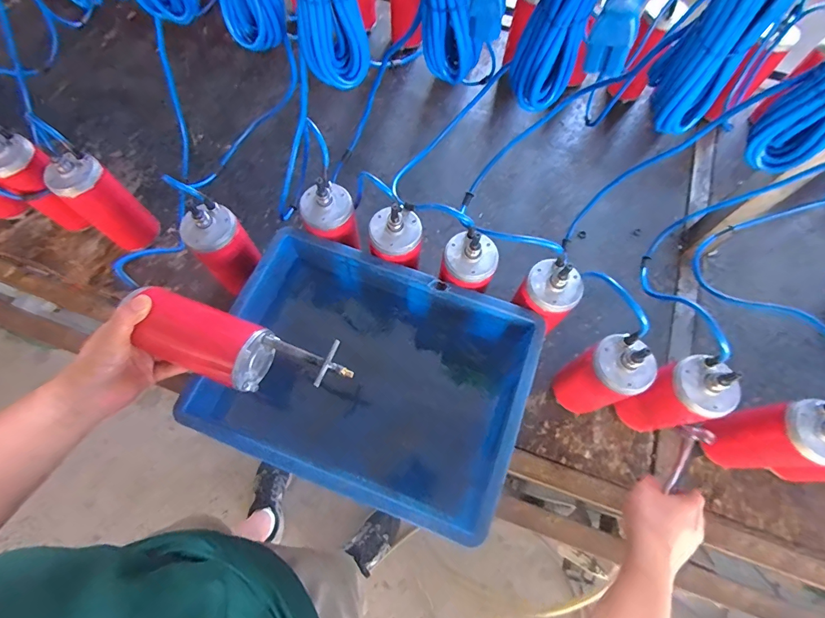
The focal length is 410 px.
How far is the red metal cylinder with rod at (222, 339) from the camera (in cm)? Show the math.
Endpoints: (120, 302), (354, 373)
Physical size ≈ 28.3 cm
Size in the image = sqrt((354 - 120)^2 + (373 - 302)^2) = 245 px
Distance = focal length * physical size / size in the image = 410 * 28.3 / 245 = 47.4 cm
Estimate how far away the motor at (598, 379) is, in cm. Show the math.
Endpoints: (552, 393), (652, 353)
Physical size ≈ 15.1 cm
Size in the image = sqrt((652 - 552)^2 + (393 - 353)^2) = 108 px
Distance = focal length * physical size / size in the image = 410 * 15.1 / 108 = 57.3 cm
